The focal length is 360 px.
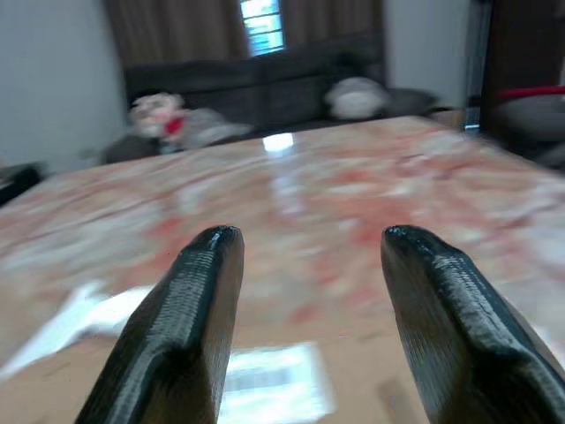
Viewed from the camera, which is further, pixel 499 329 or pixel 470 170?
pixel 470 170

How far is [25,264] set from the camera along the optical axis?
1.426 feet

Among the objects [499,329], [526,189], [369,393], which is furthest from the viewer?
[526,189]

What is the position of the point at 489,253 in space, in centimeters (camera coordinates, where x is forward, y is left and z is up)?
(32.4, -18.6, -3.8)

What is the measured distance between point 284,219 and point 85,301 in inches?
8.96

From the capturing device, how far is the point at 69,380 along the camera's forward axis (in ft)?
0.658

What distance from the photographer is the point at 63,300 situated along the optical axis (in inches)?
13.69

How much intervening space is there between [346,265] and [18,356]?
0.917ft

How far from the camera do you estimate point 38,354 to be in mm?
255

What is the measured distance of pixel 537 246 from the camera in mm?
325

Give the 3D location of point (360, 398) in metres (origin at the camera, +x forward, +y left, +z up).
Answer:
(0.194, -0.041, -0.102)

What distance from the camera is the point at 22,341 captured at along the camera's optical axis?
0.300m

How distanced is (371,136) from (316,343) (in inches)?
25.28

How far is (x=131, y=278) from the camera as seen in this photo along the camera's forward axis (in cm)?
36.7

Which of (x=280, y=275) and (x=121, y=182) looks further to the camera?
(x=121, y=182)

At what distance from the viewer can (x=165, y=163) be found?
0.827m

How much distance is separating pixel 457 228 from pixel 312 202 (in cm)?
17.8
